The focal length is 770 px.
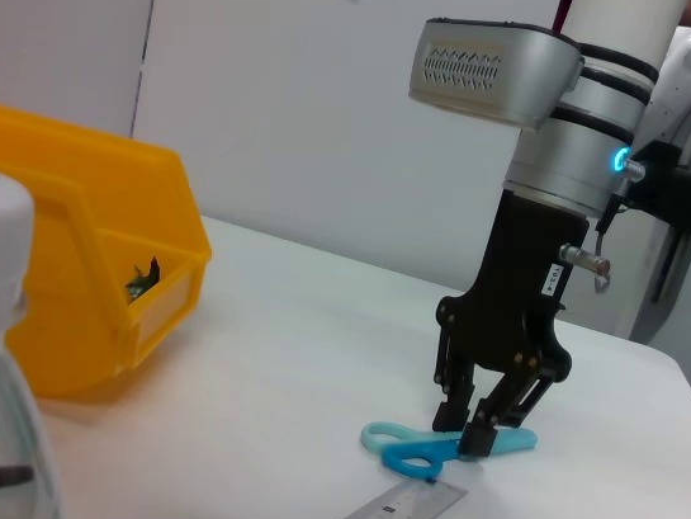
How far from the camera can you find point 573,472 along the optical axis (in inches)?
18.40

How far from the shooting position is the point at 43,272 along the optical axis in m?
0.375

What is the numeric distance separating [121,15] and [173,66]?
0.230 feet

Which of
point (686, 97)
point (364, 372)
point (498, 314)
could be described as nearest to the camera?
point (498, 314)

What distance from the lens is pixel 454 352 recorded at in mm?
447

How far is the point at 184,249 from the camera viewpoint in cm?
49.8

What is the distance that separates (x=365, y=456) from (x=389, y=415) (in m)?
0.058

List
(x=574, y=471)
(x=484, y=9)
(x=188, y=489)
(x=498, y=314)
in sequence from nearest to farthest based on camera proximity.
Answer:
(x=188, y=489) < (x=498, y=314) < (x=574, y=471) < (x=484, y=9)

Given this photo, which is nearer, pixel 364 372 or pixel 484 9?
pixel 364 372

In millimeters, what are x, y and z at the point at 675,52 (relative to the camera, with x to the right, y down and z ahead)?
(729, -458, 1725)

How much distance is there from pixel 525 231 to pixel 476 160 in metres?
0.392

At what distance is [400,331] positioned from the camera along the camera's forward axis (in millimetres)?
628

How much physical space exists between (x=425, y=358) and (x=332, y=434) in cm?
16.1

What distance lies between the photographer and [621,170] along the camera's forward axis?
0.393m

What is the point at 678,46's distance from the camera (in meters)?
1.723

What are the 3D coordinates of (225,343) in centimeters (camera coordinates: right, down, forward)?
(-8.2, 5.7, 52.7)

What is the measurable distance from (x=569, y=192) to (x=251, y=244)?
0.433 metres

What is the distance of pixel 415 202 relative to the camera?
80.1 cm

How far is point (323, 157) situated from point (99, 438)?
477 mm

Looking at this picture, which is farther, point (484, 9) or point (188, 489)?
point (484, 9)

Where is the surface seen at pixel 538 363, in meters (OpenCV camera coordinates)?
(0.100, 0.054, 0.402)

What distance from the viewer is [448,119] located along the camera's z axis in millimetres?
775

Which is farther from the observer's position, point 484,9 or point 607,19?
point 484,9
